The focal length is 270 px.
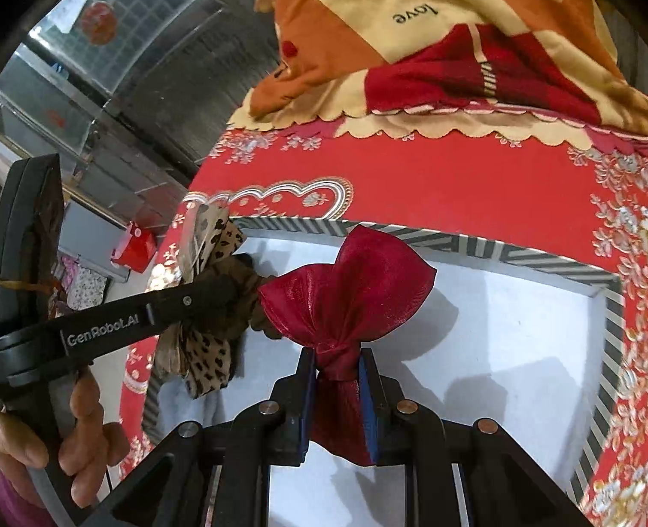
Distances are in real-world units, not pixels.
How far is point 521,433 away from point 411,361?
88 millimetres

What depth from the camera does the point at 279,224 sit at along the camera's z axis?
0.659 feet

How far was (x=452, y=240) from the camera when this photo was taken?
134 millimetres

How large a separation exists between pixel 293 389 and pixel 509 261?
0.13 meters

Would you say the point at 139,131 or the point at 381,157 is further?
the point at 139,131

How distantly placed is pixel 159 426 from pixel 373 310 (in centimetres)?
24.8

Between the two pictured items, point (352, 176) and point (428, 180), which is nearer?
point (428, 180)

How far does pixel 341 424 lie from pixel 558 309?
0.483 ft

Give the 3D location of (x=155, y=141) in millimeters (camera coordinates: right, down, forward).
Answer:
(-705, -529, 863)

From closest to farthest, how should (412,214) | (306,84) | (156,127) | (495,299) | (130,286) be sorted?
(495,299), (412,214), (306,84), (156,127), (130,286)

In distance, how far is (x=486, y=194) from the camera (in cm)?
17.2

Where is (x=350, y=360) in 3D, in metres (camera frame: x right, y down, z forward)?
(0.011, 0.041, 0.108)

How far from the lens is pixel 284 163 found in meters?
0.29

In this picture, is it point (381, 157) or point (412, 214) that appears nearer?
point (412, 214)

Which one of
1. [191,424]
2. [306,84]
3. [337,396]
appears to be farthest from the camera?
[306,84]

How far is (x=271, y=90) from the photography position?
34.4 centimetres

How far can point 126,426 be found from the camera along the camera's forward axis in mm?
233

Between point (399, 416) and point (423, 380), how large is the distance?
8.3cm

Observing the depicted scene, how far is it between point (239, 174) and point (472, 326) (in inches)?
12.33

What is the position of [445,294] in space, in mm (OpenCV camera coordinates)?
(76, 18, 153)

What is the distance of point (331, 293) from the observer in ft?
0.38

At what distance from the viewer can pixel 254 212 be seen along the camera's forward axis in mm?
271

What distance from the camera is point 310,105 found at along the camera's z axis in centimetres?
29.3
